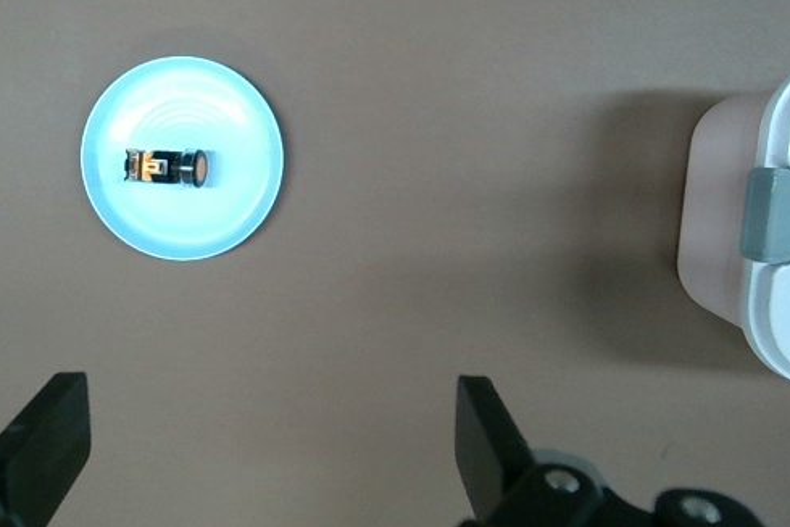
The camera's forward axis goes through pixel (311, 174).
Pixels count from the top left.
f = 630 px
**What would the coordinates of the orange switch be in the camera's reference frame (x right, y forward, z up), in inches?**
(-5.1, 21.7, 0.2)

